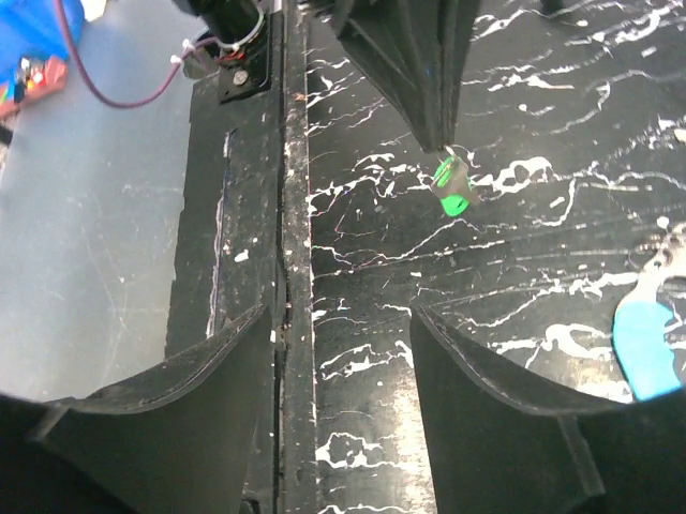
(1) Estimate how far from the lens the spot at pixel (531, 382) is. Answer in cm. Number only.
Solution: 8.2
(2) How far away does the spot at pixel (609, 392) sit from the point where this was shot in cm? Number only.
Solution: 25.2
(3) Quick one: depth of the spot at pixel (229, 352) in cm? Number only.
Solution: 10.0
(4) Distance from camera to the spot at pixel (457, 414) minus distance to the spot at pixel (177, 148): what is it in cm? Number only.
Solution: -40.7
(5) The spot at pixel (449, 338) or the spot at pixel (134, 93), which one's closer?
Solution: spot at pixel (449, 338)
